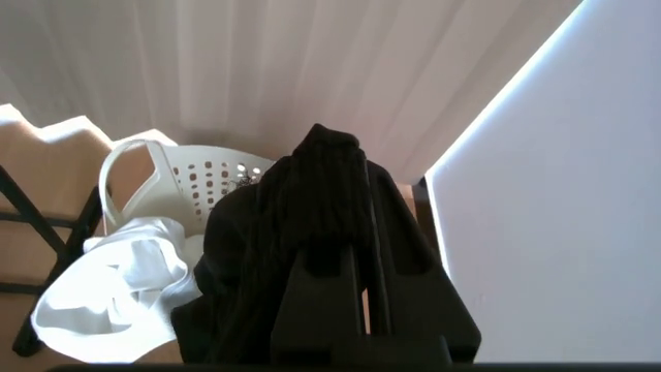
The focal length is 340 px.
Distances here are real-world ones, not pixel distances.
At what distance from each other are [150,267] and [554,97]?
2.748 ft

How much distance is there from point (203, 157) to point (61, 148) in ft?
1.790

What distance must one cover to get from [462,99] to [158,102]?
0.820 metres

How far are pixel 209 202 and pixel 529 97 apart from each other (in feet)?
2.580

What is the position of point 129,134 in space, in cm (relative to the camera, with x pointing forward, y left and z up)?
(100.2, 59.0, 16.0)

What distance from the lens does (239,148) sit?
1.035 metres

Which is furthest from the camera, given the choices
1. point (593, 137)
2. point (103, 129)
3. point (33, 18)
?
point (103, 129)

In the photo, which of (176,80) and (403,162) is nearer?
(176,80)

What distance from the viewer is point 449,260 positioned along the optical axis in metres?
0.959

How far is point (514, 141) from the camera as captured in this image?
792mm

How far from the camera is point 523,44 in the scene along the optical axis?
0.731m

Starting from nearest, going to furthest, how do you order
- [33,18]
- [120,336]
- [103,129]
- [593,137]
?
[120,336] < [593,137] < [33,18] < [103,129]

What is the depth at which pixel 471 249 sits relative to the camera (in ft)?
2.871

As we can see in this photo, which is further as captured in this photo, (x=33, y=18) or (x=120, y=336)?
(x=33, y=18)

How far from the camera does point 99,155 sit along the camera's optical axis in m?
0.965

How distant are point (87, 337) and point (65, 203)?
54.9 cm

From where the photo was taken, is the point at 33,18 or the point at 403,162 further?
the point at 403,162

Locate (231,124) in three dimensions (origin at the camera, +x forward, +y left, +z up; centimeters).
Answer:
(95.6, 27.1, 18.1)

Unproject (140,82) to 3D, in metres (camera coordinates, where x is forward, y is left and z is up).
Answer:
(0.894, 0.497, 0.283)

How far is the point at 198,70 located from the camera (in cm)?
80.4

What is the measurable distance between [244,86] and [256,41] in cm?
13.3

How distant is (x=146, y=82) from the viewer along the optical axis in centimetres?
89.5

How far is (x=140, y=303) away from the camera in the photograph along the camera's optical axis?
0.505 m
